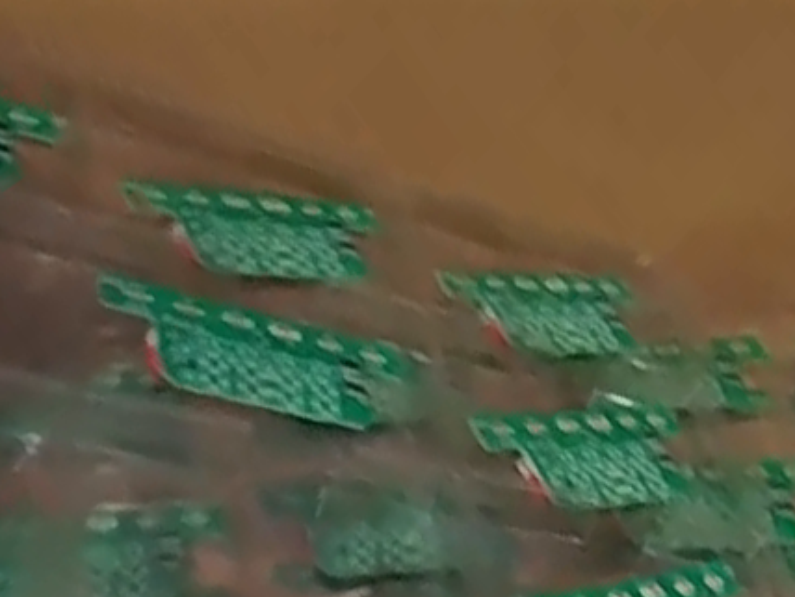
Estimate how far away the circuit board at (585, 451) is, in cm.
60.4
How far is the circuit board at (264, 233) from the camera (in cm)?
60.1
